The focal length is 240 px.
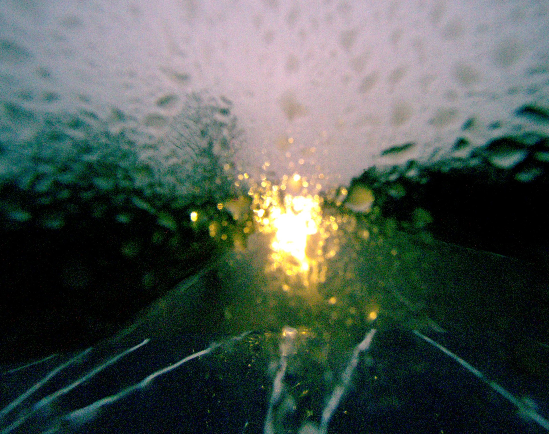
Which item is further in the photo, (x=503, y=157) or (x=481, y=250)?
(x=503, y=157)

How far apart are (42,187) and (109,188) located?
10345 millimetres

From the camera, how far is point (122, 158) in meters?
37.4

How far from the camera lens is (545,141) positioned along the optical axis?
9720 millimetres

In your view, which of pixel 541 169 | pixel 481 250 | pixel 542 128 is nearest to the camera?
pixel 481 250

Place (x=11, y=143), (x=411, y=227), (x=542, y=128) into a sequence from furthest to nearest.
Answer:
(x=11, y=143) > (x=411, y=227) > (x=542, y=128)

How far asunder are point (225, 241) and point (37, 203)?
1919 inches

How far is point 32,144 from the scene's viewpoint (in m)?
44.4

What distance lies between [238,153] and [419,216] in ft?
73.5

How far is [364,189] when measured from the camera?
38.4 m

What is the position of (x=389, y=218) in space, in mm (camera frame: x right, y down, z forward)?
(10638, 174, 21594)

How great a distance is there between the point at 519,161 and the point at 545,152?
90cm

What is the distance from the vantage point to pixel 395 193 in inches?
1003

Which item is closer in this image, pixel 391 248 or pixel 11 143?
pixel 391 248

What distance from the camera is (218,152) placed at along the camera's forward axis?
25.8m

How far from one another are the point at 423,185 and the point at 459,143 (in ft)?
19.8

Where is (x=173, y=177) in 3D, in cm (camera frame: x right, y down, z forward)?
(-2940, -1185, 7382)

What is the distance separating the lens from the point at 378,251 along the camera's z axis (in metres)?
8.37

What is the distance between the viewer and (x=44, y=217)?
45440 mm

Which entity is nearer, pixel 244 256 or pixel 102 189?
pixel 244 256

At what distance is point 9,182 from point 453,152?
204ft

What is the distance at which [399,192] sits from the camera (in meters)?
24.2

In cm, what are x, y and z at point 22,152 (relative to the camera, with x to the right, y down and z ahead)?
(-4158, -1076, 4316)
